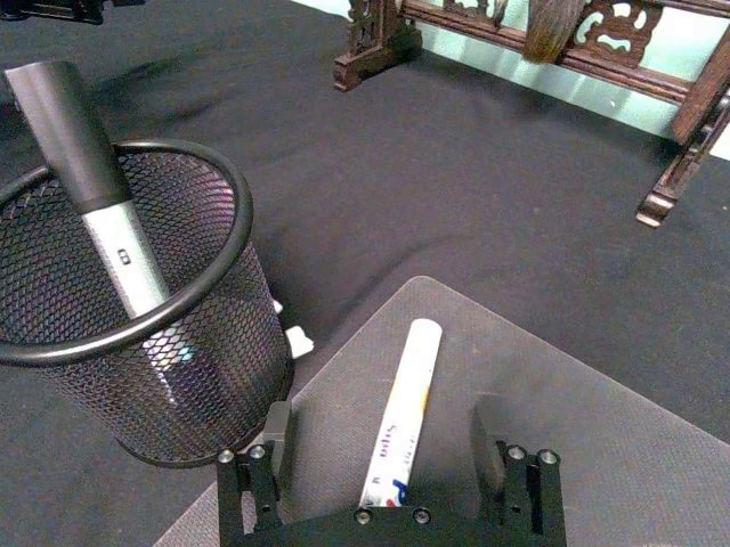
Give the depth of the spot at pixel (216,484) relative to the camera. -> The depth is 17 cm.
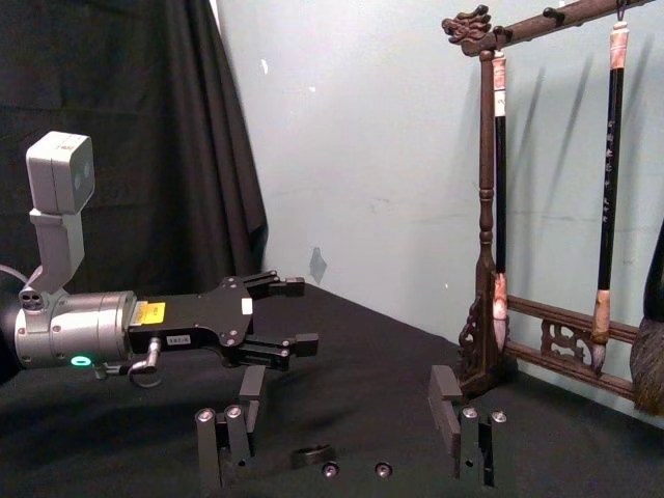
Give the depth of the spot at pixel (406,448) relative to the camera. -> The depth is 35 cm.
